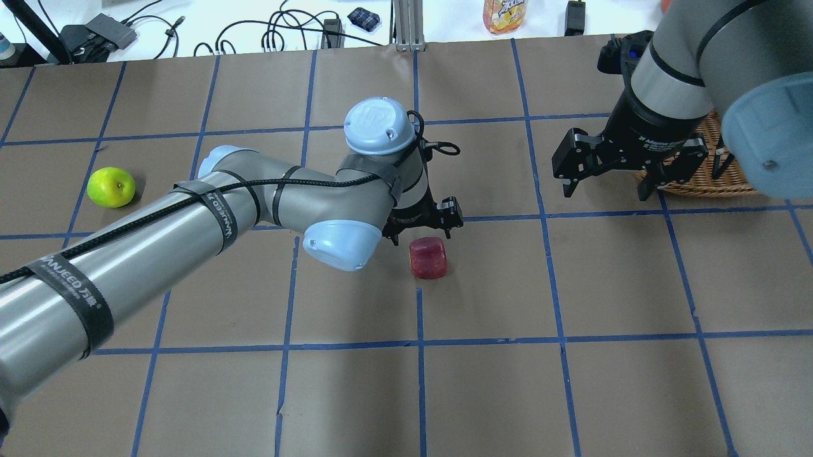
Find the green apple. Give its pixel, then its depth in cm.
(110, 188), 87.4 cm
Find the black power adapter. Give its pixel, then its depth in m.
(575, 11), 1.174 m
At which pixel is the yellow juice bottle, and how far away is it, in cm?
(500, 16), 113.9 cm
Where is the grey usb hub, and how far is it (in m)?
(115, 32), 1.226 m
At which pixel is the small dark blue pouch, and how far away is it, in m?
(368, 20), 1.202 m
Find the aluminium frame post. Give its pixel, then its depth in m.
(408, 14), 0.972 m
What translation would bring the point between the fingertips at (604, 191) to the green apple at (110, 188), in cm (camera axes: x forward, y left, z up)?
31.6, 83.2, 3.3
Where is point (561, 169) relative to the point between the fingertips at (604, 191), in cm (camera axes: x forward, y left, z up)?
-5.3, 7.3, 2.1
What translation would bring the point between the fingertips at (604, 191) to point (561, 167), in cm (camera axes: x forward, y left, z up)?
-5.5, 7.3, 2.2
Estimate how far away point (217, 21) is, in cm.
125.9
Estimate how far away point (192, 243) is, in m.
0.40
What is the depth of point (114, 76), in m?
1.09
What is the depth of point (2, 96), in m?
1.09
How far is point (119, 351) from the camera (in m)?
0.81
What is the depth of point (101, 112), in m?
1.04
